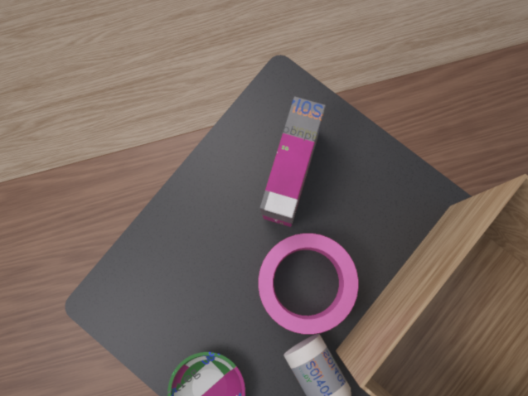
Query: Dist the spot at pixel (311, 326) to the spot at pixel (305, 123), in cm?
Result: 21.1 centimetres.
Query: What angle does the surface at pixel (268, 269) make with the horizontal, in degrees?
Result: 0 degrees.
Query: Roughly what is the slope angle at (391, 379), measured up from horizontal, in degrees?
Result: 0 degrees.
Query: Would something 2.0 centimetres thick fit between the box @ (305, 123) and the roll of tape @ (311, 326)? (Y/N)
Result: N.
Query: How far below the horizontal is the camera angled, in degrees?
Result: 81 degrees.
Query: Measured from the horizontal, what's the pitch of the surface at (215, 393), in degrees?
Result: 0 degrees.
